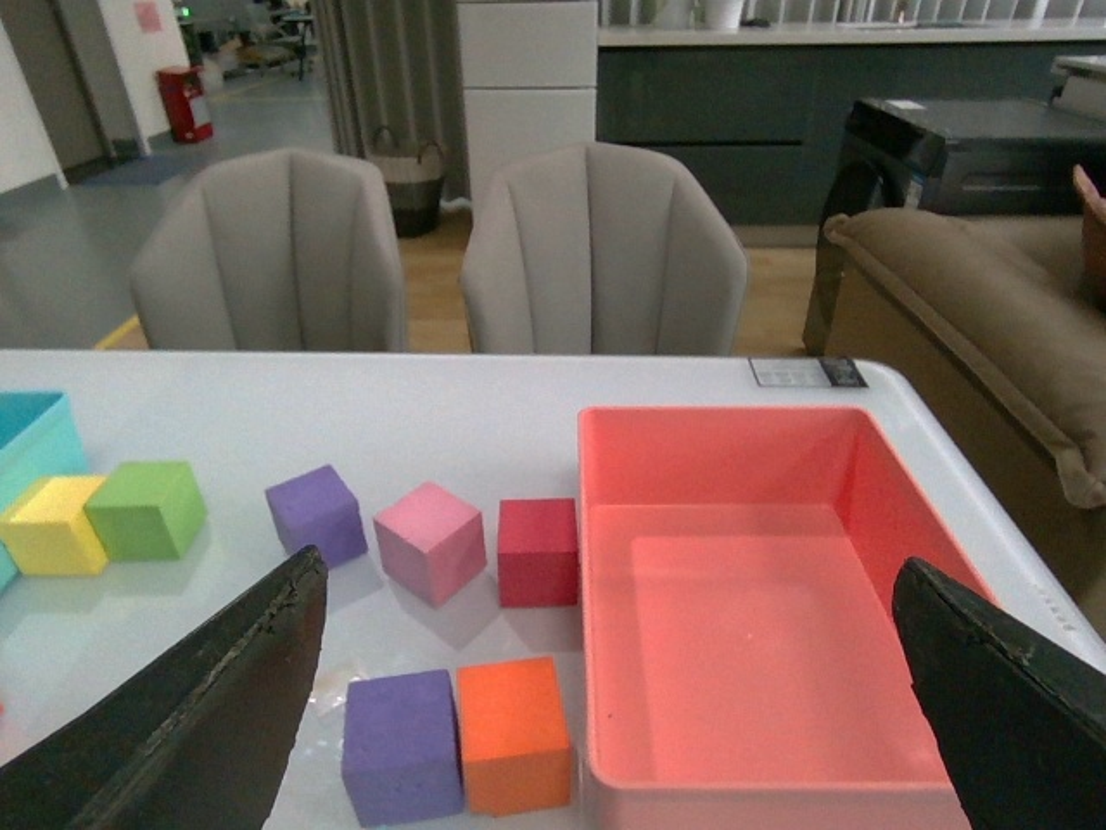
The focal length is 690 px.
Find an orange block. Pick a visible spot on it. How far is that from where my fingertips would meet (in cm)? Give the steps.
Where the fingertips would meet: pixel (607, 577), depth ≈ 10.0 cm
Orange block: pixel (515, 747), depth ≈ 37.3 cm
Ahead = object depth - fingertip depth = 37.3 - 10.0 = 27.3 cm
Right of the fingertips ≈ -2.8 cm
Down from the fingertips ≈ 15.4 cm
Straight-line distance = √(ahead² + right² + down²) = √(27.3² + (-2.8)² + 15.4²) = 31.5 cm
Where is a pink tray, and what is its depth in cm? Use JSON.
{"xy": [750, 535], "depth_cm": 59.5}
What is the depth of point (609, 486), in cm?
61.8
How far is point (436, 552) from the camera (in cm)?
51.1
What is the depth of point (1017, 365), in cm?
101.1
